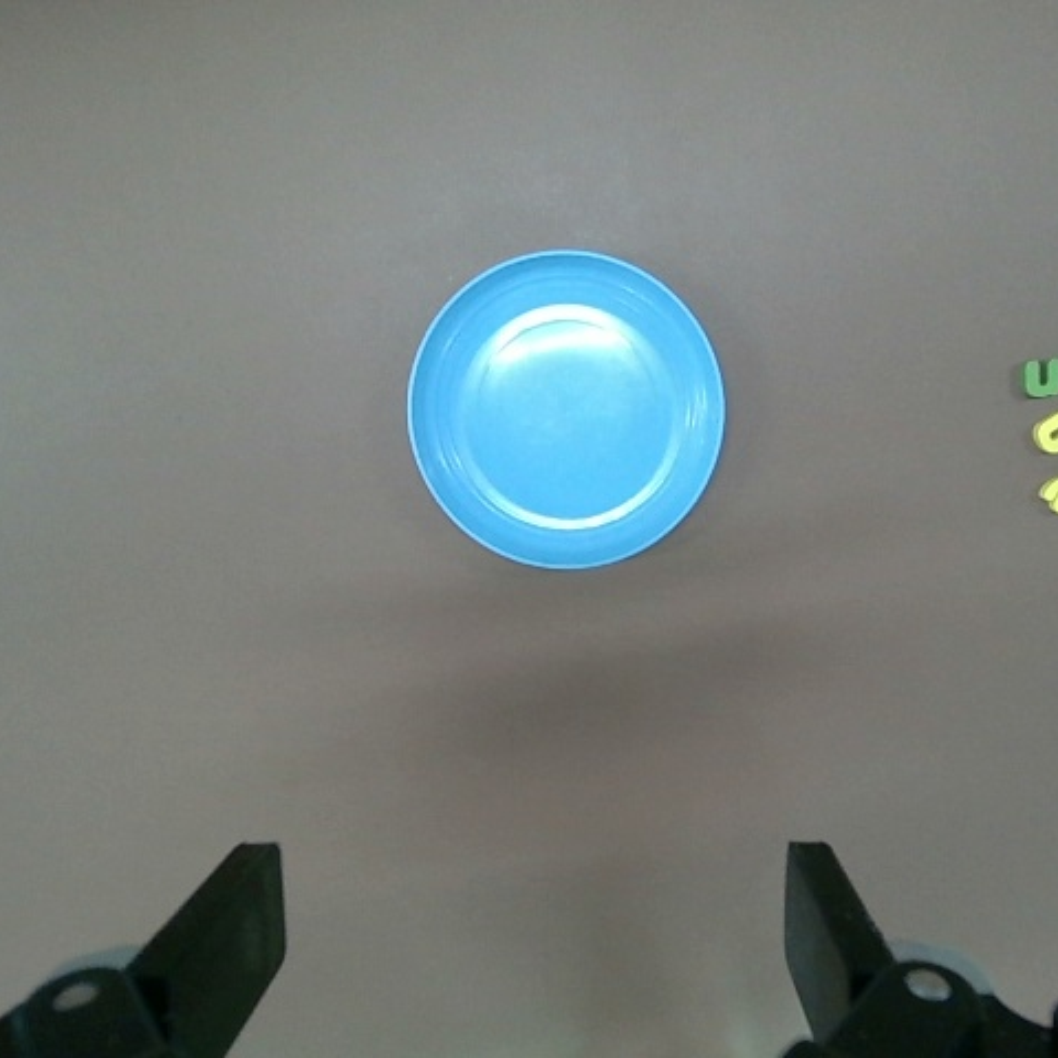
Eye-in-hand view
Input: In this picture, how far from the camera is the blue plate @ (x=567, y=402)? (Unit: centimeters) Answer in a sentence.
Output: From the lens, the blue plate @ (x=567, y=402) is about 54.8 cm away.
Input: How broad is the blue plate @ (x=567, y=402)? (Unit: centimeters) Answer in a sentence.
Output: Side to side, the width of the blue plate @ (x=567, y=402) is about 19.7 cm.
